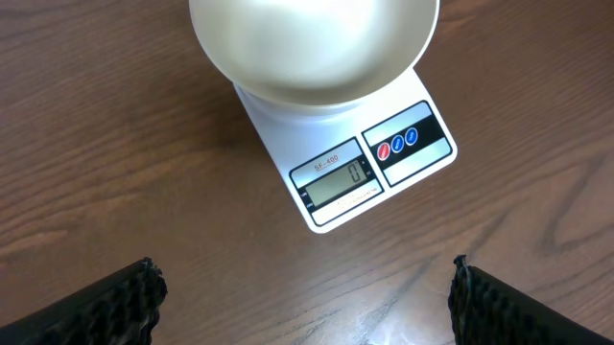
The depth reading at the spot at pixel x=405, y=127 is 278 mm.
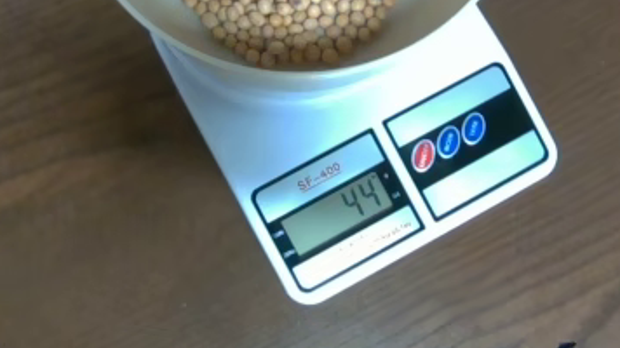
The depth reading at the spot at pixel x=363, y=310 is 280 mm.
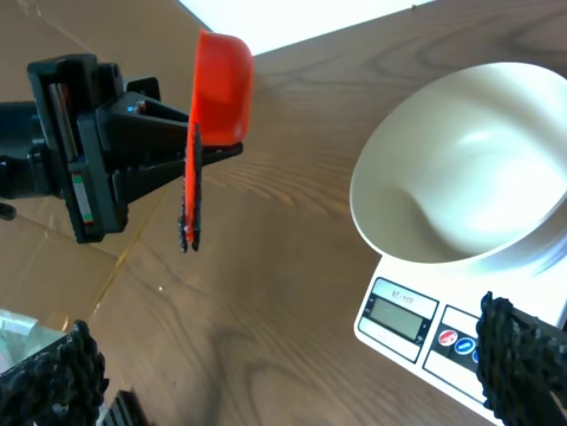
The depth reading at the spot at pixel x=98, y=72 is 216 mm.
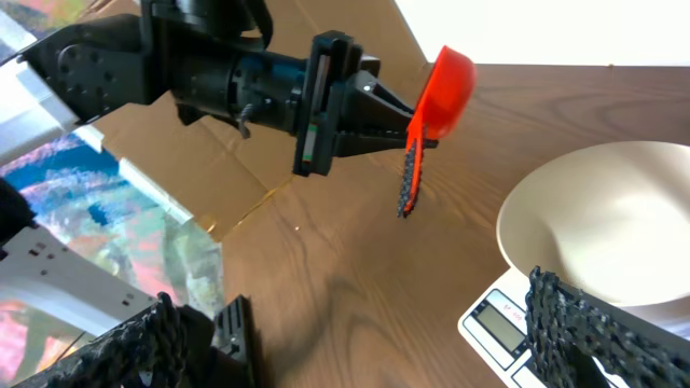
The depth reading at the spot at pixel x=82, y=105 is 243 mm.
